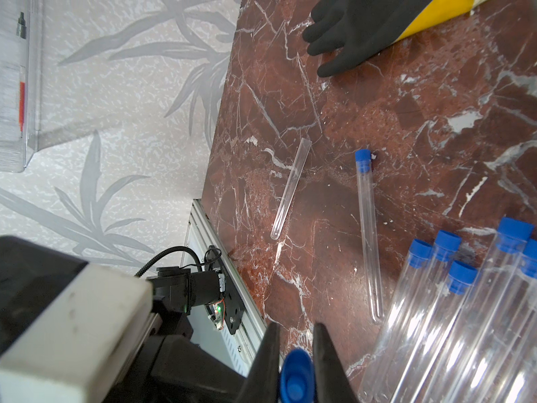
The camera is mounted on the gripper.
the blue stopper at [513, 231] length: 0.020 m.
